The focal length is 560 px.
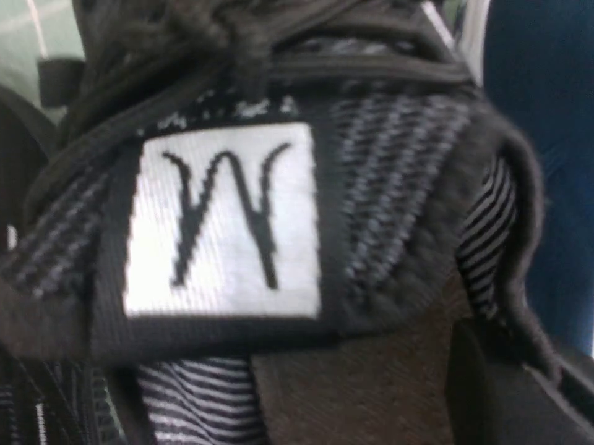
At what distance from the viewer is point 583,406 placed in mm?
85

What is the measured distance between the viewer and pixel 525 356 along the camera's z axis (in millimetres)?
95

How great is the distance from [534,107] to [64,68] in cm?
19.4

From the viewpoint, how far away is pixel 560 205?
0.184 metres

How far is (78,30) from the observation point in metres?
0.253

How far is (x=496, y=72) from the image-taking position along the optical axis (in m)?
0.193

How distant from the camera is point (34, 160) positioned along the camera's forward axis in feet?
0.835

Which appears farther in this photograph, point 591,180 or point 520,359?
point 591,180

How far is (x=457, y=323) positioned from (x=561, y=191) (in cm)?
9.6

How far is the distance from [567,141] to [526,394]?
114 millimetres

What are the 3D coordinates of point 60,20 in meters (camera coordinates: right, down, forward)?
(-0.108, -0.093, 0.255)

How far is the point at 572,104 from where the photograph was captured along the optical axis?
0.175m

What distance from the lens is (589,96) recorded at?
6.69 inches

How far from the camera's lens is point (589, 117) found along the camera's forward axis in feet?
0.562

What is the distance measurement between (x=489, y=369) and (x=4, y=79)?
10.02 inches

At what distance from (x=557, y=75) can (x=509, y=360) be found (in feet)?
0.379

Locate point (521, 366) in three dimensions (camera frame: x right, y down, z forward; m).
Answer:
(0.037, 0.024, 0.094)

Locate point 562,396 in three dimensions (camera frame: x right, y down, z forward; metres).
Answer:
(0.040, 0.027, 0.087)
